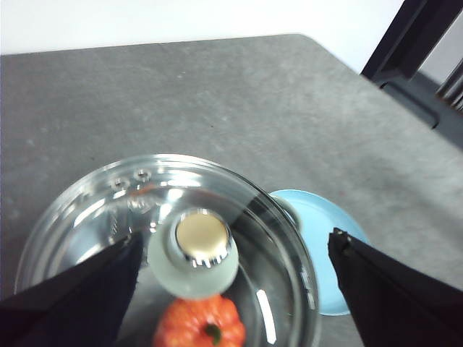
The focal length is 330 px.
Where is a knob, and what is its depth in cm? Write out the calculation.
Pixel: (197, 249)
Edge pixels: (186, 216), (221, 260)
Span in pixels = √((221 - 186)² + (260 - 216)²) = 56 px
Real span ≈ 4.2 cm
Depth = focal length · real span / span in pixels = 330 · 4.2 / 56 = 24.8 cm
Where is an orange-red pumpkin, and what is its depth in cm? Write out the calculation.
Pixel: (200, 325)
Edge pixels: (160, 321), (241, 321)
Span in pixels = 241 - 160 = 81 px
Real span ≈ 7.4 cm
Depth = focal length · real span / span in pixels = 330 · 7.4 / 81 = 30.1 cm
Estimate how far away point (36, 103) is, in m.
0.546
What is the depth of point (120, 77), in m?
0.658
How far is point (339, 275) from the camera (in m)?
0.124
